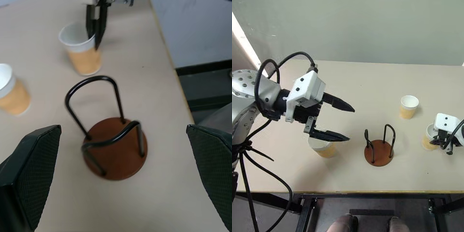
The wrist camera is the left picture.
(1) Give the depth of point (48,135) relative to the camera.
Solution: about 0.083 meters
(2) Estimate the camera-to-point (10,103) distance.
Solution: about 0.341 meters
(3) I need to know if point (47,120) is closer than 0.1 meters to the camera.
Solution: nope
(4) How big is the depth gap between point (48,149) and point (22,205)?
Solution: about 0.023 meters
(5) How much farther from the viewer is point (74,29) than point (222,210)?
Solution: about 0.279 meters
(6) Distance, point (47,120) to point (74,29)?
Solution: about 0.180 meters
